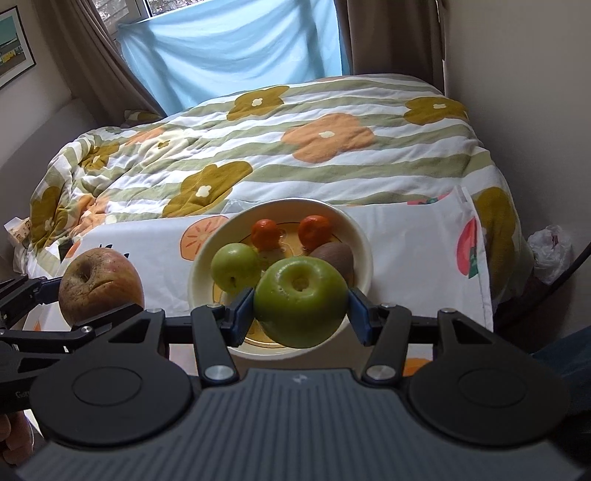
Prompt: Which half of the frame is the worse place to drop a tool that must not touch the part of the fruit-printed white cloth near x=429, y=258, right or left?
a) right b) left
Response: a

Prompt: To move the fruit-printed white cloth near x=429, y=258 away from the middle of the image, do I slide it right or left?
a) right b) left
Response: a

